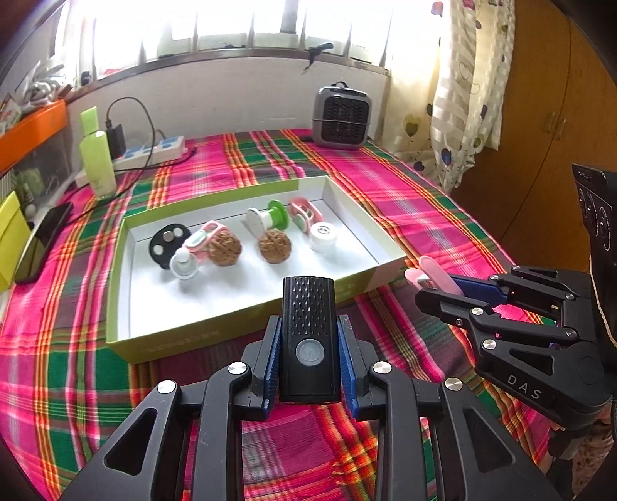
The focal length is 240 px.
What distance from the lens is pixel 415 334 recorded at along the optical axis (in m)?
0.181

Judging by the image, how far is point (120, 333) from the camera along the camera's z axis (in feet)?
0.425

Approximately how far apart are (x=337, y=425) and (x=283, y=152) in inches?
16.73

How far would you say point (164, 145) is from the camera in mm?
350

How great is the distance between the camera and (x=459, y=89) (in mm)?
387

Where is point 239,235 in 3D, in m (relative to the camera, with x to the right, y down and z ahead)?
(-0.070, -0.027, 0.236)

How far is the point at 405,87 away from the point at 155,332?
80.2 centimetres

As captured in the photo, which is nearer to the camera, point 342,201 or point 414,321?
point 414,321

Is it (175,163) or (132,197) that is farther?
(175,163)

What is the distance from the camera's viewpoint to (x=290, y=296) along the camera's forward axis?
0.389ft

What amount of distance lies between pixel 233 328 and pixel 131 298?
10.8cm

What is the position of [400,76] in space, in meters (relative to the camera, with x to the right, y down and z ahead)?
(0.280, -0.566, 0.518)

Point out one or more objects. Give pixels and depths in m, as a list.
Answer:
- white tray (120, 308): 0.141 m
- black flashlight (307, 335): 0.106 m

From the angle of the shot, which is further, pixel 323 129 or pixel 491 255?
pixel 323 129

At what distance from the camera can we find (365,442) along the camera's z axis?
119 millimetres

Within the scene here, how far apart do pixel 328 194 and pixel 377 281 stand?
0.134m

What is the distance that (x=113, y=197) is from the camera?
0.897 feet

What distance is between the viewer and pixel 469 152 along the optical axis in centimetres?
71.9
